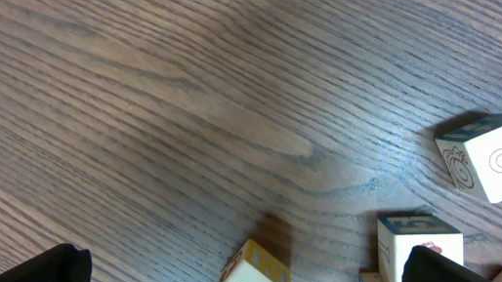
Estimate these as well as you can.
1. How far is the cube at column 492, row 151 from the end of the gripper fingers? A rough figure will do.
0.13 m.
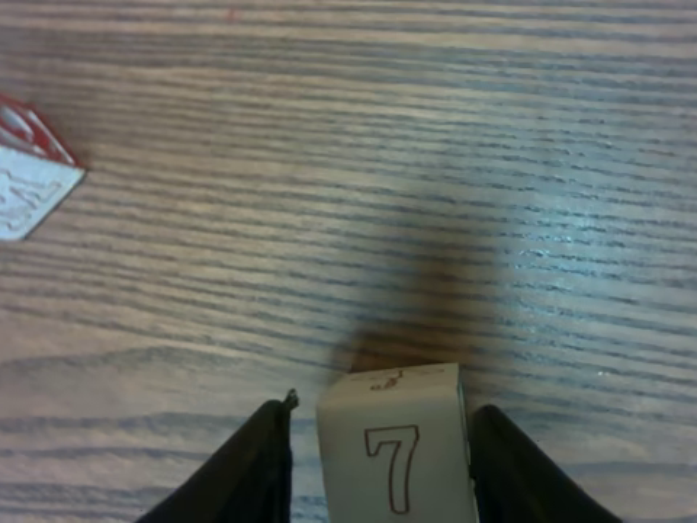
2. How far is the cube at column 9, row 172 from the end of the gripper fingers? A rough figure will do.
0.12 m.
